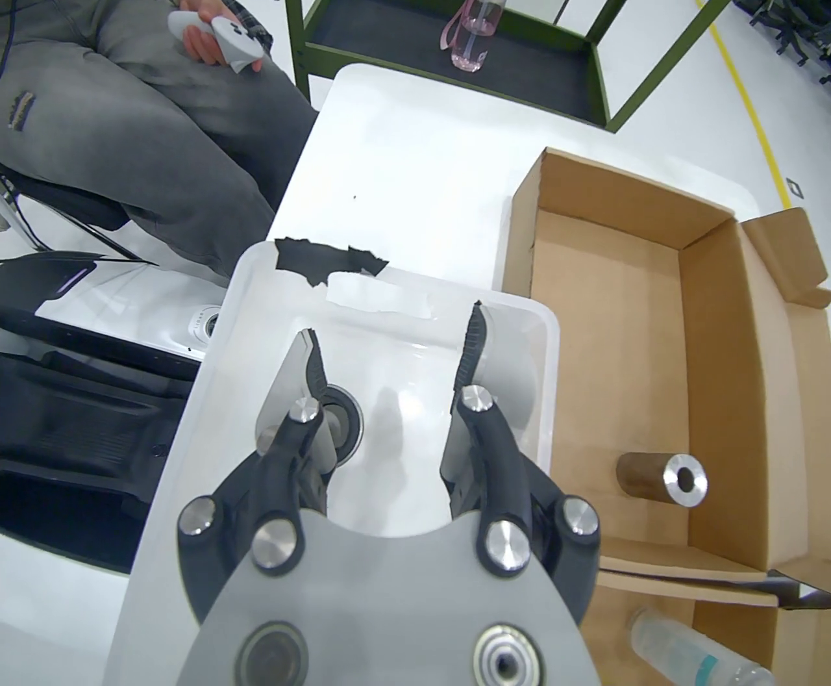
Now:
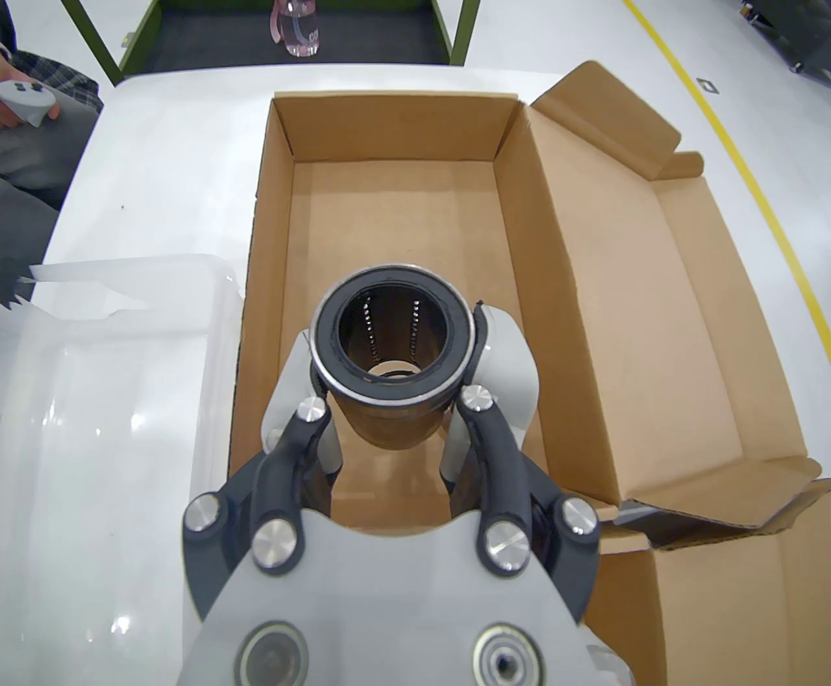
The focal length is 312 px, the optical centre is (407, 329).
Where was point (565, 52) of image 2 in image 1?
[671, 117]
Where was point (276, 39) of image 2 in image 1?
[443, 46]
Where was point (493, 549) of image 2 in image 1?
on the gripper
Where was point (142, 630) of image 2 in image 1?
hidden
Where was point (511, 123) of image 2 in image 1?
[716, 230]
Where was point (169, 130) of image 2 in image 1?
[398, 133]
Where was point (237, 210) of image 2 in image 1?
[461, 233]
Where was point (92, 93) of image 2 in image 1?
[266, 47]
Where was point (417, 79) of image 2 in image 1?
[619, 151]
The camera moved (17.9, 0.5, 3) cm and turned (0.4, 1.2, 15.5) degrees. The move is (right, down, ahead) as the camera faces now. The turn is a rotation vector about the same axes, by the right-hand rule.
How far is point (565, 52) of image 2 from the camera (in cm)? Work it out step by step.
Same point in image 1: (671, 117)
Lens distortion: too large to triangulate
Depth by eye ≈ 140.9 cm
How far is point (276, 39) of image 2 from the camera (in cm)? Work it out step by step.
Same point in image 1: (443, 46)
Lens distortion: too large to triangulate
Depth by eye ≈ 63.9 cm
